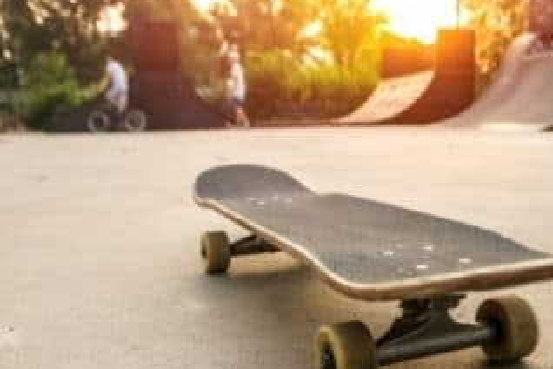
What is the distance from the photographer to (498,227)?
274cm

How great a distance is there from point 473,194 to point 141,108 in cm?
1427

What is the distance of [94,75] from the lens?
4059cm

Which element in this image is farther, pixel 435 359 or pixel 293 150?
pixel 293 150

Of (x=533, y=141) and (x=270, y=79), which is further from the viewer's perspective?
(x=270, y=79)

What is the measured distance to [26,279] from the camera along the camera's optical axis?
2.21 metres

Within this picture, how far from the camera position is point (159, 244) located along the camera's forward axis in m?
2.76

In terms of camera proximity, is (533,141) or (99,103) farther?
(99,103)

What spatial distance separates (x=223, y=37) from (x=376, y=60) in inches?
810

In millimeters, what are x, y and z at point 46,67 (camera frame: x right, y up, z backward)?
(-11379, 5773, -30649)

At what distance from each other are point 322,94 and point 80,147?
12.5m

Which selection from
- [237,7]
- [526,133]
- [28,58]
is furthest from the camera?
[237,7]

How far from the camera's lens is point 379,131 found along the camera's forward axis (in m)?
13.3

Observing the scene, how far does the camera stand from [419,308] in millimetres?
1246

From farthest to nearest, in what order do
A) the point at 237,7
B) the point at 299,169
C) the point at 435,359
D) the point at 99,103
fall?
the point at 237,7
the point at 99,103
the point at 299,169
the point at 435,359

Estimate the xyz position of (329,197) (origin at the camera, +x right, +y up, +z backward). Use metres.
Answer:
(0.22, -0.06, -2.37)

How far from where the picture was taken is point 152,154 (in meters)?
8.13

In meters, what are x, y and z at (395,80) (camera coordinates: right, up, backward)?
(4.13, 3.52, -19.87)

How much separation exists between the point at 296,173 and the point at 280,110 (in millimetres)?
16743

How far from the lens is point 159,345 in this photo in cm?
154

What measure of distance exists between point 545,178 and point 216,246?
328 centimetres

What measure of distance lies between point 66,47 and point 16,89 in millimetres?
6463

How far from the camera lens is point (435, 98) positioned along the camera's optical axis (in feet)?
55.2
